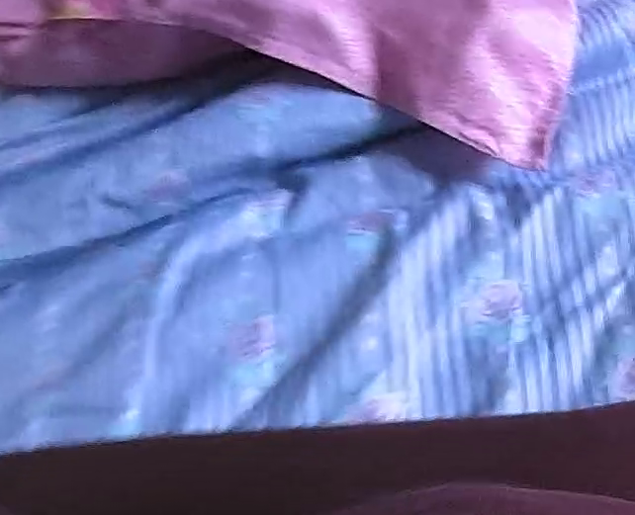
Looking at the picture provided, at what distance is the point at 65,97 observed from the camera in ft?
1.157

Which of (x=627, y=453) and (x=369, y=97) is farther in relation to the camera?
(x=369, y=97)

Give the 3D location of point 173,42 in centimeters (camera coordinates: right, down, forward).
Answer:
(-7.1, -11.6, 30.2)

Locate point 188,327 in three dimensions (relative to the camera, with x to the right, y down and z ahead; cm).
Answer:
(-5.2, 2.8, 24.4)

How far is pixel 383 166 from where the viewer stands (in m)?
0.274

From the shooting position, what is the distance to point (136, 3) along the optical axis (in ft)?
0.966

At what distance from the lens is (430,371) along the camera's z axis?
0.217m

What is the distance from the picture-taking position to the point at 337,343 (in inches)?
8.98

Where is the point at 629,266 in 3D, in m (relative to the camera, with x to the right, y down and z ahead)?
(0.124, -0.002, 0.222)

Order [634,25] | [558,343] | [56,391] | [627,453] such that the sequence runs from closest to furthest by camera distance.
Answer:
[627,453] → [558,343] → [56,391] → [634,25]

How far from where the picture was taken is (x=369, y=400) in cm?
21.6

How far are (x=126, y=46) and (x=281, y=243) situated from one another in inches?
5.99

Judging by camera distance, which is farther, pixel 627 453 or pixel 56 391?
pixel 56 391

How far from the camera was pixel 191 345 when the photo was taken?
24.0 centimetres

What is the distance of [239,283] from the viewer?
0.823ft

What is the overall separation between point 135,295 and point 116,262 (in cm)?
2.5

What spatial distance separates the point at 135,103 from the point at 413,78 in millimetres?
161

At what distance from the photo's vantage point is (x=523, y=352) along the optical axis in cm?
21.4

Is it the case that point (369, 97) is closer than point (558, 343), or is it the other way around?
point (558, 343)

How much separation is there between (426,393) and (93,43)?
0.260m

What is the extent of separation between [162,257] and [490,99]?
0.527 feet

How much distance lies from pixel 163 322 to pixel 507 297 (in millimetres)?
139

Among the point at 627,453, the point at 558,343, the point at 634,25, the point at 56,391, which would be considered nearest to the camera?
the point at 627,453
